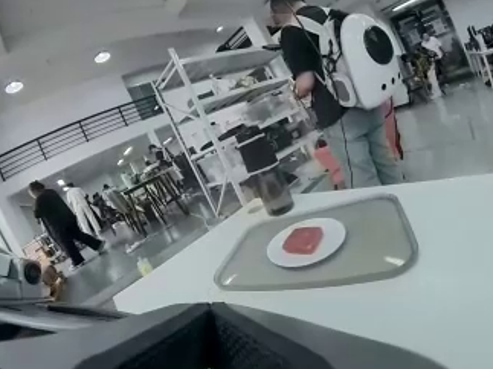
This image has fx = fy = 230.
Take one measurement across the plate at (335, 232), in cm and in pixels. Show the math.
Actual size ≈ 15.7 cm
Opposite edges: (267, 256), (345, 230)
Apparent size = sqrt((345 - 267)^2 + (256 - 230)^2) = 82 px
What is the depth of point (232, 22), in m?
3.049
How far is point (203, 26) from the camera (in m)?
2.809
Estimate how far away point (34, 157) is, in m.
5.319
